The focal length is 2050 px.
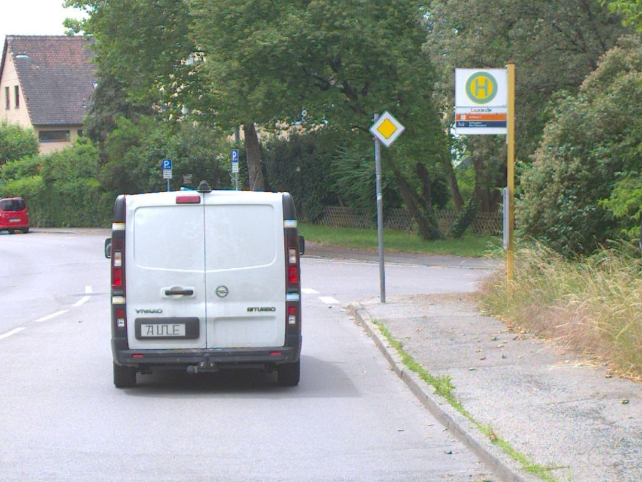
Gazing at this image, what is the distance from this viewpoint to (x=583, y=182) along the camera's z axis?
29128 millimetres

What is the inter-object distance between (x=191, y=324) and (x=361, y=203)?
54.8m

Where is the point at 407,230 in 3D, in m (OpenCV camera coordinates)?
(2.73, -0.34, 64.75)

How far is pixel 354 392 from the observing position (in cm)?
1919

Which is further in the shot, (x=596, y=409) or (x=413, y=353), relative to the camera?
(x=413, y=353)

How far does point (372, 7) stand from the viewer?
182 ft

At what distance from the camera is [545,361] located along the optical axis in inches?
813

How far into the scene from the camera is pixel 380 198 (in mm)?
72198

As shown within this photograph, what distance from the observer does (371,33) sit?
55.5m

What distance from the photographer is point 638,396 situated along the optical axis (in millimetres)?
16502

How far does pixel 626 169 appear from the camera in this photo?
28899mm

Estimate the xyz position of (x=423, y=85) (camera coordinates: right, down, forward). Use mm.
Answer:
(2794, -4187, 56074)

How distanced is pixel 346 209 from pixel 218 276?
55.4 metres

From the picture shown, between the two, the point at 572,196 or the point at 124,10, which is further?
the point at 124,10

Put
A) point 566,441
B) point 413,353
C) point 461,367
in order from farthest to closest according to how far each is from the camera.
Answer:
point 413,353, point 461,367, point 566,441

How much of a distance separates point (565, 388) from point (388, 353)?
648 cm

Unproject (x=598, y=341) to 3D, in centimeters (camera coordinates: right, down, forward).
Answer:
(283, 102, 2112)

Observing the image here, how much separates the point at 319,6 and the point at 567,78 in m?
27.4

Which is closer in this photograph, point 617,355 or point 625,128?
point 617,355

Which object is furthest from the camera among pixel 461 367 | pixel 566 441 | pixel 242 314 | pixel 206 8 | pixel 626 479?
pixel 206 8

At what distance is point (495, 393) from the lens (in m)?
17.5

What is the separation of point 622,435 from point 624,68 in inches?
670

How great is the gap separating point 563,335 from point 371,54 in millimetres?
44500
